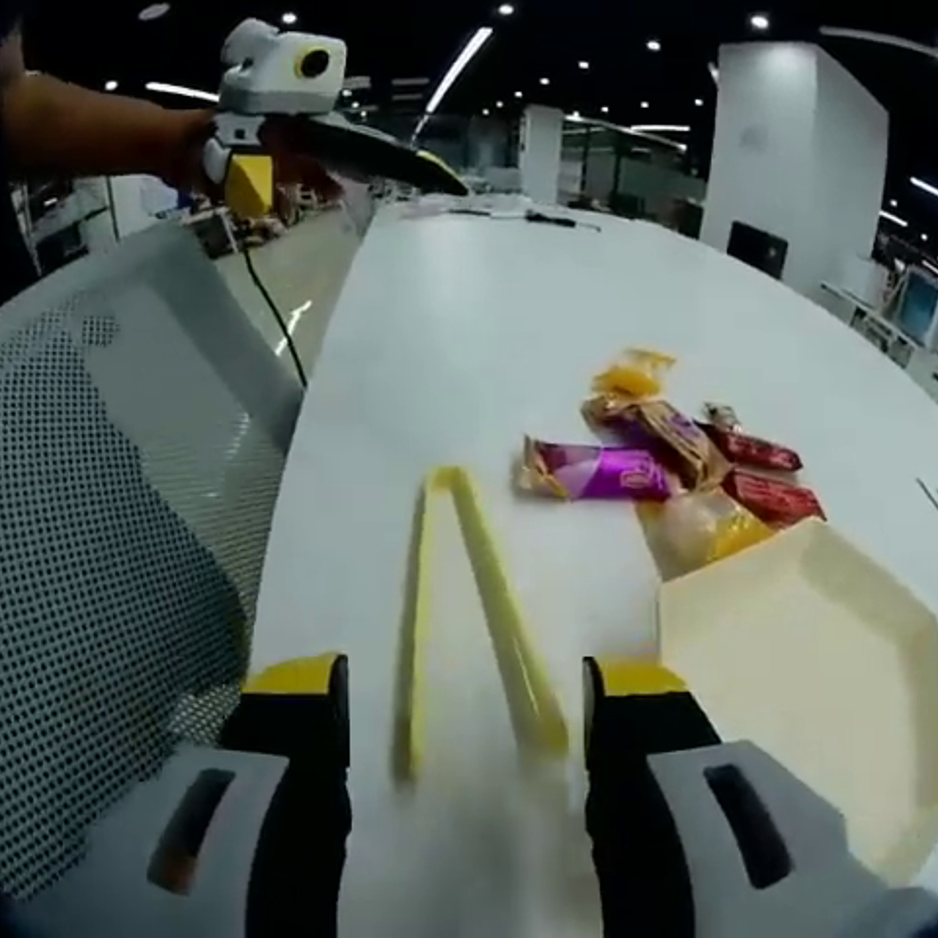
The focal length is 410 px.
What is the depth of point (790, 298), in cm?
73.1
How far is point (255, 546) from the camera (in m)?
0.206
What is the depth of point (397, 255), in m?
0.597
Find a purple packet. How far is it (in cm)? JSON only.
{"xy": [559, 469], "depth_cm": 19.9}
